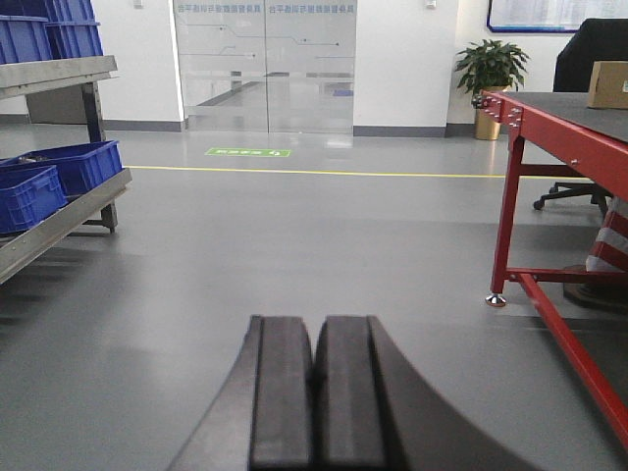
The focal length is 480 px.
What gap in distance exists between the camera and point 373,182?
11.254ft

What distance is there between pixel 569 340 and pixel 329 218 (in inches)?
60.60

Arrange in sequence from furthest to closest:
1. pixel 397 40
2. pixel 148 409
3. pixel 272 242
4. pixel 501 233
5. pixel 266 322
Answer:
pixel 397 40, pixel 272 242, pixel 501 233, pixel 148 409, pixel 266 322

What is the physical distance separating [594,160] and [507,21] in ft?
13.638

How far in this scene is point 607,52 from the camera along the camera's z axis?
8.386 ft

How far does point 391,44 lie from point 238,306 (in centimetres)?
360.8

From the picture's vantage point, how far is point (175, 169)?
12.416 ft

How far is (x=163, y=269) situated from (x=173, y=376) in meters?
0.762

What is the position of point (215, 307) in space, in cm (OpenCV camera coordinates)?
(-39.0, 34.1, 188.3)

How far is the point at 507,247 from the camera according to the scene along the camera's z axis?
1.828 m

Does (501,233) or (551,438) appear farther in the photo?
(501,233)

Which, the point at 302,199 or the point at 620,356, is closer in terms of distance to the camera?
the point at 620,356

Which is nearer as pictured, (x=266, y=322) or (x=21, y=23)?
(x=266, y=322)

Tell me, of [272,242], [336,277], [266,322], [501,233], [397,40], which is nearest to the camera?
[266,322]

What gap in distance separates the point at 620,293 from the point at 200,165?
9.892 feet

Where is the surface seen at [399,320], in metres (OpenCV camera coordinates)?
(0.315, 0.373, 1.799)

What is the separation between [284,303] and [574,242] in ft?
5.026

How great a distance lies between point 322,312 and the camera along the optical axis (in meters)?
1.850

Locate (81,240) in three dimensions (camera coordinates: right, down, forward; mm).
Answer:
(-1206, 105, 2502)

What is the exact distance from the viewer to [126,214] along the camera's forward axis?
2855mm

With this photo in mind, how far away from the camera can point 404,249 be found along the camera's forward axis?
93.38 inches

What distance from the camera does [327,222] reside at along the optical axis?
8.924 ft

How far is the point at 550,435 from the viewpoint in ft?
4.225
